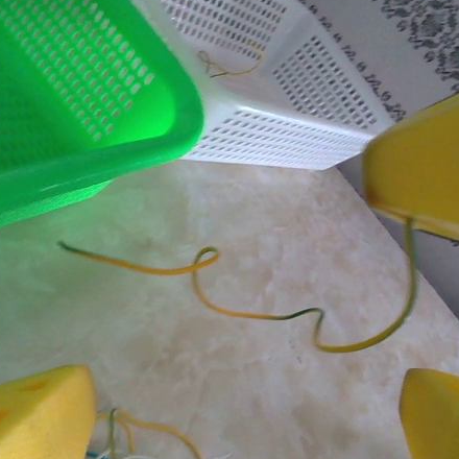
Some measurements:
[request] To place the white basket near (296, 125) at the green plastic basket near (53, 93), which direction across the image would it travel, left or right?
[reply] Left.
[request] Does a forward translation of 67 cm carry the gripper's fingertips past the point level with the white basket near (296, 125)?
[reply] Yes.
